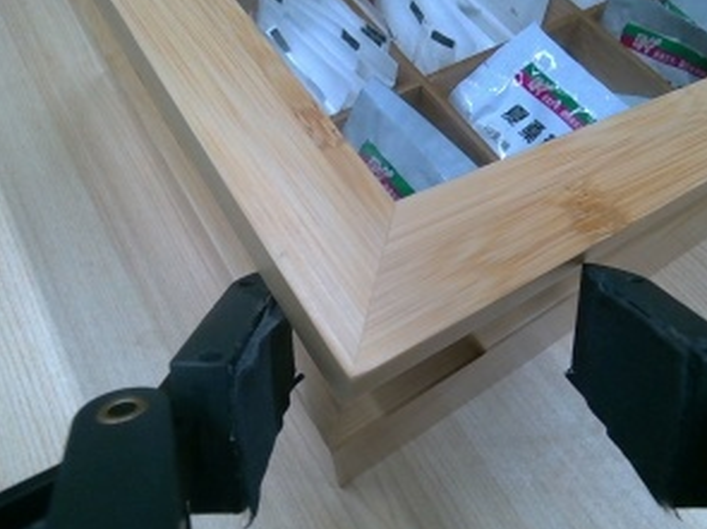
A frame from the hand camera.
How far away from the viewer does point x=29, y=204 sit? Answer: about 22.7 centimeters
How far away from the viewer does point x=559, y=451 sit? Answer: about 18.0 centimeters
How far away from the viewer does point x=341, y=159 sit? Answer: about 9.0 centimeters
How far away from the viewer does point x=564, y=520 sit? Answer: about 17.0 centimeters
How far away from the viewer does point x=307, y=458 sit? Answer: about 17.9 centimeters
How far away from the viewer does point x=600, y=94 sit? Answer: about 15.6 centimeters
